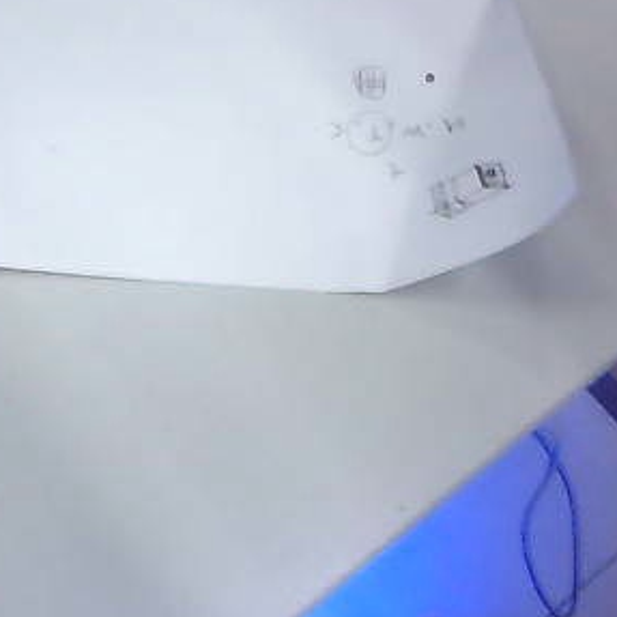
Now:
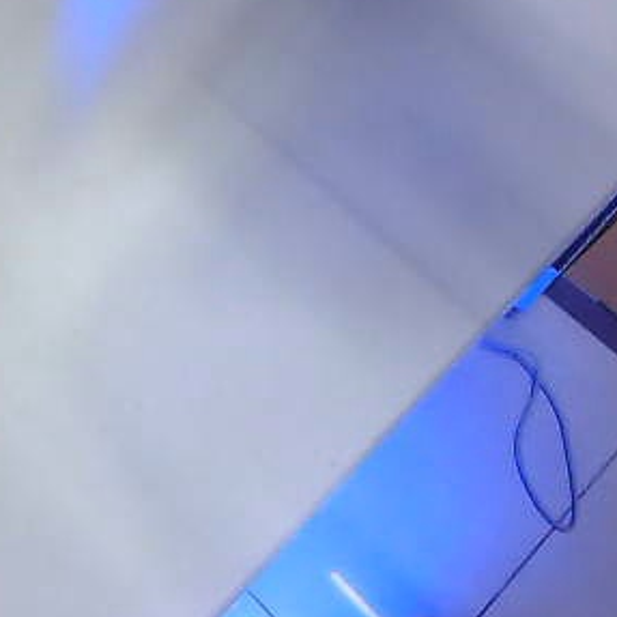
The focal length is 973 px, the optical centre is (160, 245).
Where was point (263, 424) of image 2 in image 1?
[332, 455]
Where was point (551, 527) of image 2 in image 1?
[549, 613]
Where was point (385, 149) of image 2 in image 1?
[491, 189]
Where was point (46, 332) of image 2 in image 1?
[115, 322]
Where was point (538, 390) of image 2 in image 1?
[555, 472]
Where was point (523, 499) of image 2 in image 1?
[525, 580]
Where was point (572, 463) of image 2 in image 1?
[579, 551]
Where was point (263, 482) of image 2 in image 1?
[325, 517]
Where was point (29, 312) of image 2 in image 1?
[100, 299]
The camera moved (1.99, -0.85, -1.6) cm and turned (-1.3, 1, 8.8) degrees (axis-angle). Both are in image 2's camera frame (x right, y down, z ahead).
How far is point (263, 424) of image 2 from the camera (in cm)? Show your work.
In image 1: (332, 455)
Lens distortion: small
Corrected for the turn = (332, 455) rotated by (1.3, -1, -8.8) degrees = (342, 404)
Disparity in x = 342 - 263 = 79 px
Pixels from centre = 342 - 160 = 182 px
Depth = (focal length × move right - pixels from centre × move ahead) / disparity = (973 × 1.99 - 182 × (-1.6)) / 79 = (1936.27 - (-291.2)) / 79 = 2227.47 / 79 = 28.2 cm
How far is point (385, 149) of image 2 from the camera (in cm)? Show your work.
In image 1: (491, 189)
Lens distortion: small
Corrected for the turn = (491, 189) rotated by (1.3, -1, -8.8) degrees = (459, 119)
Disparity in x = 459 - 385 = 74 px
Pixels from centre = 459 - 160 = 299 px
Depth = (focal length × move right - pixels from centre × move ahead) / disparity = (973 × 1.99 - 299 × (-1.6)) / 74 = (1936.27 - (-478.4)) / 74 = 2414.67 / 74 = 32.6 cm
